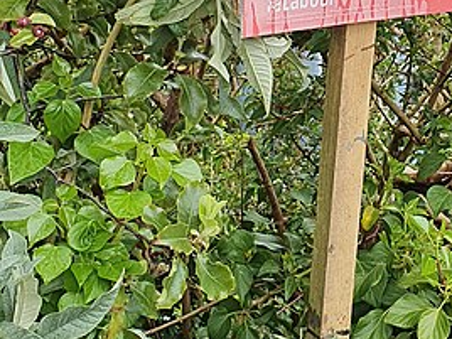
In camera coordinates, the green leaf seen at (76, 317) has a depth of 288 centimeters.
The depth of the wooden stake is 361 centimeters.
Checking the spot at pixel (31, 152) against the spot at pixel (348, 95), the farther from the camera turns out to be the spot at pixel (348, 95).
